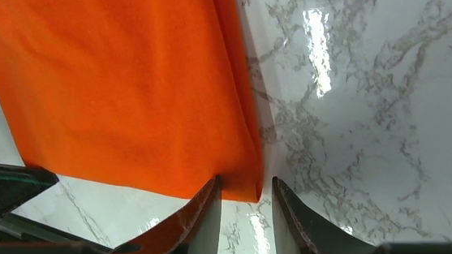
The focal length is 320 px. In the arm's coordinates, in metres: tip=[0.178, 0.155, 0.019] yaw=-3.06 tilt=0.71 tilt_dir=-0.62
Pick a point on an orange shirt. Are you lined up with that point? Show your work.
Orange shirt: at (120, 80)
Where the gripper would land, going straight down: (250, 182)
Offset right in the picture ~ -0.080 m
Offset up in the picture ~ 0.040 m
Picture right, in the arm's axes = (cos(yaw), sin(yaw)) = (cos(-3.06), sin(-3.06)) = (-0.997, -0.082)
Picture up, in the arm's axes = (-sin(yaw), cos(yaw)) = (0.082, -0.997)
Move = offset right * picture right + offset up * picture up = -0.080 * (-0.997, -0.082) + 0.040 * (0.082, -0.997) = (0.083, -0.033) m
Target = tip + move = (0.178, 0.155) + (0.083, -0.033) = (0.261, 0.122) m
Length of the move = sqrt(0.083**2 + (-0.033)**2) = 0.089 m
Lined up (within 0.02 m)? 0.089 >= 0.02, so no
